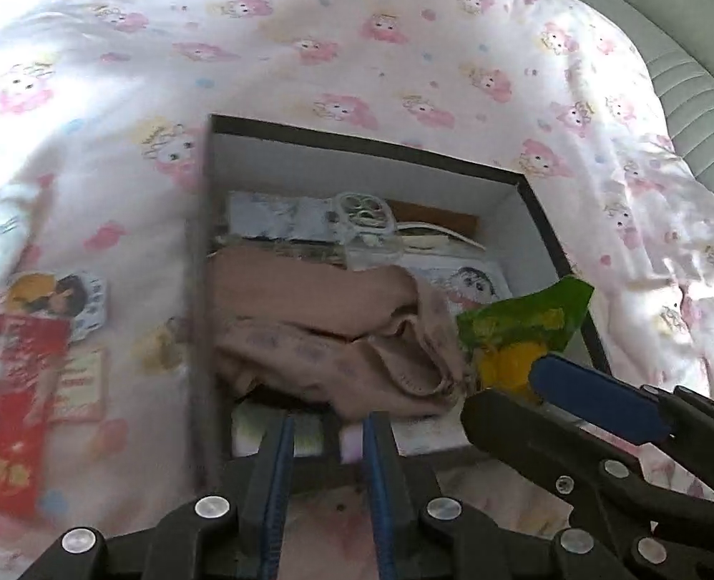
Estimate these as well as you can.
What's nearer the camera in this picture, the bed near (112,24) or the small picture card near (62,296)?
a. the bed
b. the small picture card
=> b
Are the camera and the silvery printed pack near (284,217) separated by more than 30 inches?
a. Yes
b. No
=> b
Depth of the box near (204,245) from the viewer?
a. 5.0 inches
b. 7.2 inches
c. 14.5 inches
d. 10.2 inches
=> d
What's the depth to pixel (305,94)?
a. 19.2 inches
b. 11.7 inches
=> a
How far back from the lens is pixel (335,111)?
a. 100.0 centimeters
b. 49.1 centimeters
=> b
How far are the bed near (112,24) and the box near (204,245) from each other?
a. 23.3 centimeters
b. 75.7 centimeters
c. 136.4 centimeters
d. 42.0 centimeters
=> d
